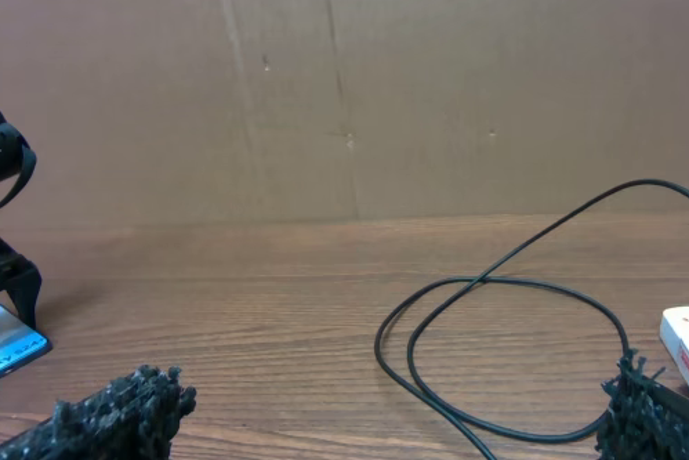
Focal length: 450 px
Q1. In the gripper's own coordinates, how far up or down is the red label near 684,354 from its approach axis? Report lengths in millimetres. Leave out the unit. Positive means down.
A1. 129

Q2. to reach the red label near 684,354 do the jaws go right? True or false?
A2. true

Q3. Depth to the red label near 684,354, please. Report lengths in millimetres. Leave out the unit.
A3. 297

